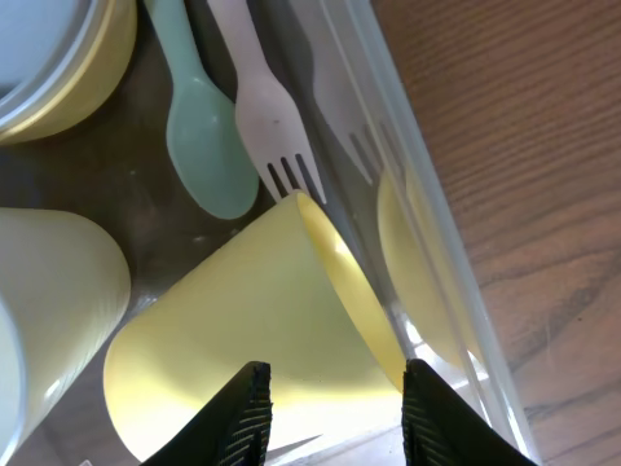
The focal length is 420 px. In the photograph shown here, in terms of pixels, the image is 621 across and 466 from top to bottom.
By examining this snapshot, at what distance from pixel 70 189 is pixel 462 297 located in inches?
6.84

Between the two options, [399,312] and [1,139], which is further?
[399,312]

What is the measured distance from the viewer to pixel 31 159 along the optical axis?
17.7 cm

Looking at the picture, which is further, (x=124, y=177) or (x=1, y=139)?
(x=124, y=177)

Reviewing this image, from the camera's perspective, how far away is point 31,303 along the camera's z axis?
0.103 m

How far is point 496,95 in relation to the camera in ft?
0.577

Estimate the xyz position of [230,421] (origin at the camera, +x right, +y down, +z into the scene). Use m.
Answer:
(-0.014, 0.032, 0.072)

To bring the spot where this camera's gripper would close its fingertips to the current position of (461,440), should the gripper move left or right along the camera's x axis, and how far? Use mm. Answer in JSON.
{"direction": "right", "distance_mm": 19}

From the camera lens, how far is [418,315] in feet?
0.602

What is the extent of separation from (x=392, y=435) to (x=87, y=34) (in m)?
0.192

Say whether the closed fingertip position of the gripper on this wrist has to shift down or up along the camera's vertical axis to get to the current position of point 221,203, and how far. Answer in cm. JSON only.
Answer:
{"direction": "up", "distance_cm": 4.6}

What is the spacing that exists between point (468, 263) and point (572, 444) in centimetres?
10.1

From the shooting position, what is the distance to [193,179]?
16.9 cm

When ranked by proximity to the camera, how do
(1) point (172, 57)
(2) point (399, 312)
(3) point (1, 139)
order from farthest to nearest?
(2) point (399, 312) → (1) point (172, 57) → (3) point (1, 139)

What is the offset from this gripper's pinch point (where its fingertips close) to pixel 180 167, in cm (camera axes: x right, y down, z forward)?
(-5.4, -6.0, 7.3)

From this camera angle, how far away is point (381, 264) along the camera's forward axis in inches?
7.15

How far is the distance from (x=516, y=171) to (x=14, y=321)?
7.18 inches

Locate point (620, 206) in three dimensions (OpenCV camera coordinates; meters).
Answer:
(0.138, -0.012, 0.180)

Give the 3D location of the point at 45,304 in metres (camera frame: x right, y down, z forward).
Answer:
(-0.067, 0.018, 0.109)

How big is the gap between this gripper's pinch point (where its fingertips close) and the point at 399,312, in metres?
0.095

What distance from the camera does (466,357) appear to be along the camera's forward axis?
18.6 cm

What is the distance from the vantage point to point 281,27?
173mm

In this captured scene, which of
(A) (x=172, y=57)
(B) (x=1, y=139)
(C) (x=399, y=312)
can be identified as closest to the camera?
(B) (x=1, y=139)

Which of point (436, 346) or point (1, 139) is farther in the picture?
point (436, 346)

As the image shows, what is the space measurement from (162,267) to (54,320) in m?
0.071

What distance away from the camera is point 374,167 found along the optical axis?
0.583 ft

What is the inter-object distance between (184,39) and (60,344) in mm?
116
